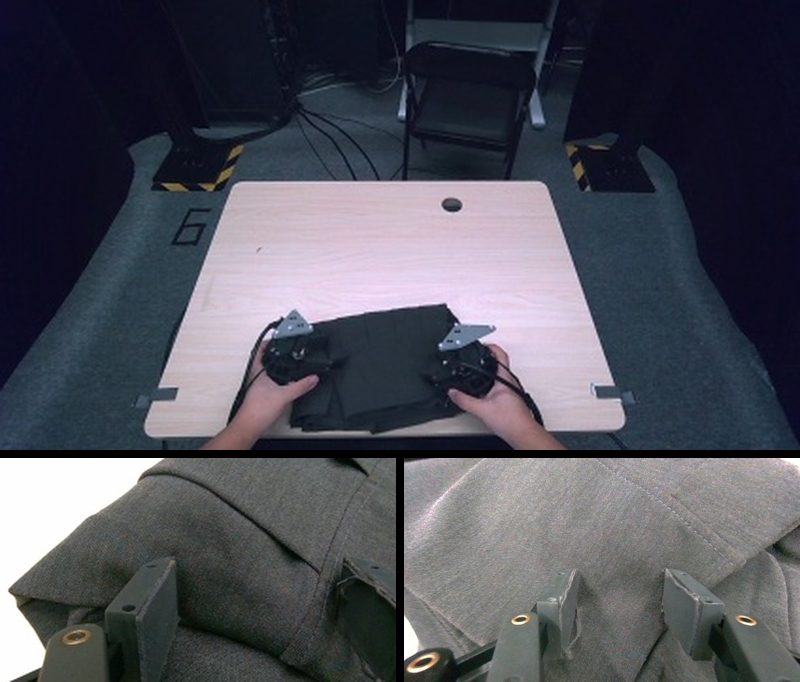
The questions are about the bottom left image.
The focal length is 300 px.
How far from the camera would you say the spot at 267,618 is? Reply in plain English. Looks like 4.0 in.
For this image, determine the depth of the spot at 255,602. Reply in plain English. Roughly 4.0 in.
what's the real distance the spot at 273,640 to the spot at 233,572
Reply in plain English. Looks like 1.1 in.
